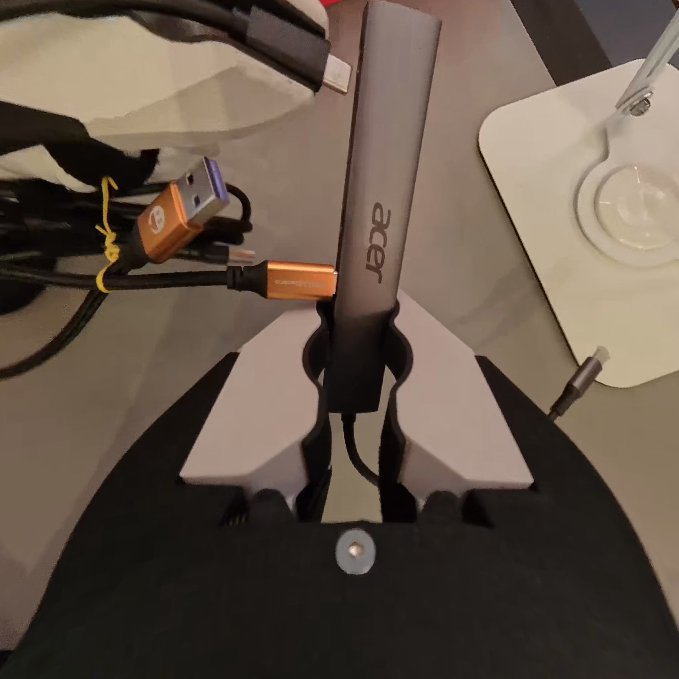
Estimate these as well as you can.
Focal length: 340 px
Operator: Camera distance of pixel (408, 248), in centimeters? Answer in JSON.
Robot: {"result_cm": 25.0}
Operator: Checking: how far is pixel (54, 442) from pixel (40, 142), in centimeters? Answer in JSON.
Robot: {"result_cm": 25.5}
Operator: distance camera pixel (188, 281)
Measure in centimeters. Answer in JSON.
Robot: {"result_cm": 10.8}
Operator: hey which is further back, pixel (54, 442) or pixel (382, 302)
Answer in JSON.
Robot: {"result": "pixel (54, 442)"}
Operator: Tell me the distance between the camera and pixel (40, 142). Measure in centimeters. Answer in JSON.
Robot: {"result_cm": 8.4}
Operator: Kindly provide the distance between pixel (566, 159) and pixel (581, 94). Measure in centimeters. Answer in JSON.
Robot: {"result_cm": 5.7}
